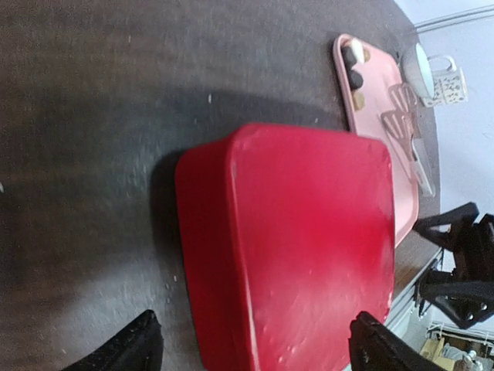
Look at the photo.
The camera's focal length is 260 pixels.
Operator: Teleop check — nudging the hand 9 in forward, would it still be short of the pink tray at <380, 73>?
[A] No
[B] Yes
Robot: [B]
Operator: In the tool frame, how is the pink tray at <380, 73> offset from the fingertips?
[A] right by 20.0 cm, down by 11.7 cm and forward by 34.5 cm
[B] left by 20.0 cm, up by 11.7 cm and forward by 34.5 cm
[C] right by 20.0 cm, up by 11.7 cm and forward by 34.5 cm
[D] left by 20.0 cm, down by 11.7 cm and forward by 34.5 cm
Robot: [C]
